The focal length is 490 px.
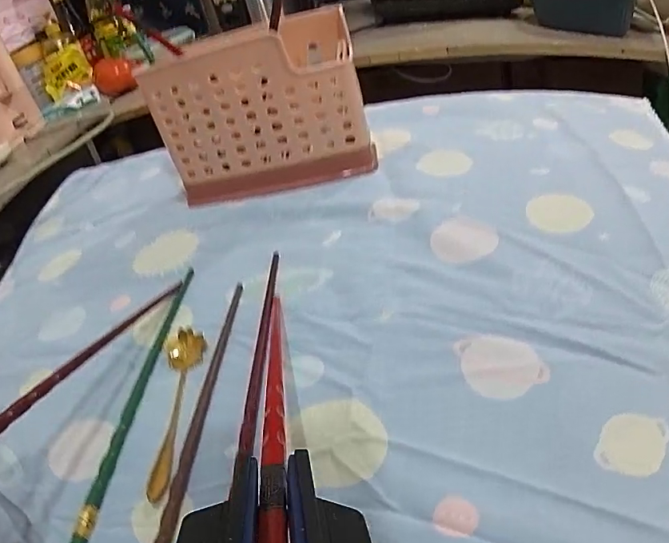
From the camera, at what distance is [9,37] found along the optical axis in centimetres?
95.7

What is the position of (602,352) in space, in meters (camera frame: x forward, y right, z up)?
(0.235, 0.144, -0.037)

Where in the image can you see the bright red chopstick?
(272, 417)

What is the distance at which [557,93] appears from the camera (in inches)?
20.90

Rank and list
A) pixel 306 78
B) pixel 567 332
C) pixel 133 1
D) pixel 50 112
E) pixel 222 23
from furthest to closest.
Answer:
pixel 133 1 > pixel 222 23 > pixel 50 112 > pixel 306 78 > pixel 567 332

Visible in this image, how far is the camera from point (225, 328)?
1.008 feet

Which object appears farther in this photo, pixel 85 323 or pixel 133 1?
pixel 133 1

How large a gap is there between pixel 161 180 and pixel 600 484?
51.8cm

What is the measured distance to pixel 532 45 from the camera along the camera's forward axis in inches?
25.32

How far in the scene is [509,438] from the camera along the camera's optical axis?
0.686 feet

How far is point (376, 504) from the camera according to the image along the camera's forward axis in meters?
0.197

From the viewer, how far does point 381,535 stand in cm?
18.5

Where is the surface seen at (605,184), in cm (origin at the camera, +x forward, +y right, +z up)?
(35.7, 22.1, 7.8)

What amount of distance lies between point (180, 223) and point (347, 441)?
28.8cm

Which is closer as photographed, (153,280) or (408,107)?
(153,280)

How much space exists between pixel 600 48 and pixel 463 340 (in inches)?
24.76

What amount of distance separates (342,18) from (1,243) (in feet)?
2.093

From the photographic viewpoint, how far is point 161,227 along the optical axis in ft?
1.461
